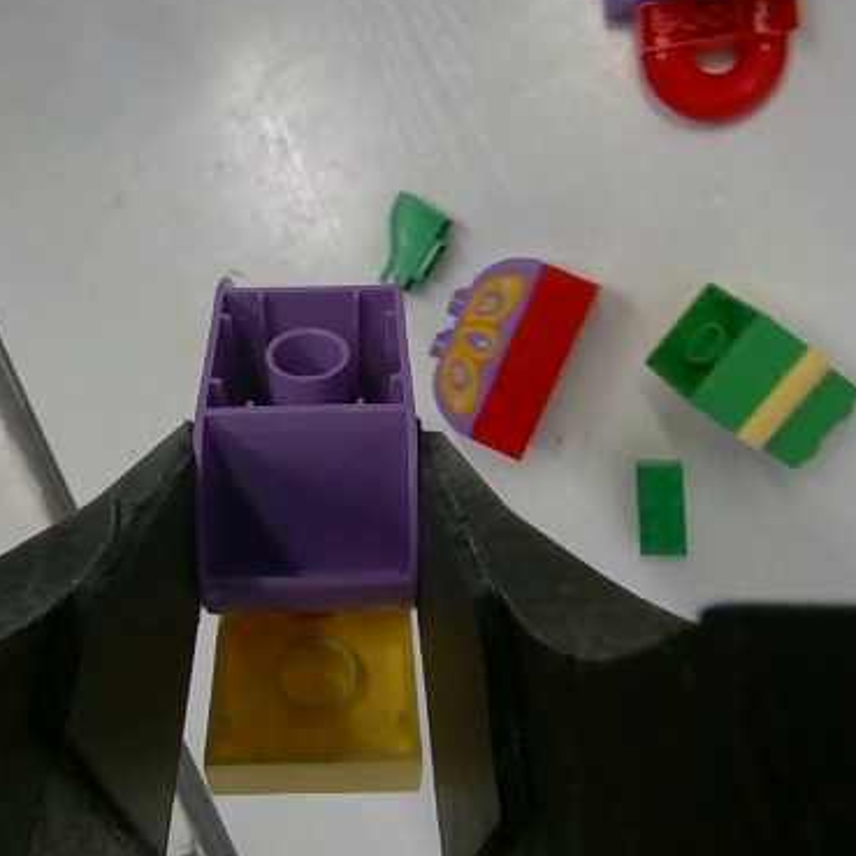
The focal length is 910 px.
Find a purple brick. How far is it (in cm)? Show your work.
Position in the image: (307, 421)
Opposite edges: (196, 446), (416, 446)
Span in the image = 416 − 196 = 220 px
True span ≈ 3.1 cm
Distance from the camera = focal length × true span / span in the image = 910 × 3.1 / 220 = 12.8 cm
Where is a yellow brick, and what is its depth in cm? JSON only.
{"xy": [312, 687], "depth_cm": 13.8}
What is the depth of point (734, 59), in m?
0.30
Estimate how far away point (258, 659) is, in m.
0.14
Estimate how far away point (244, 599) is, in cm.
13.2
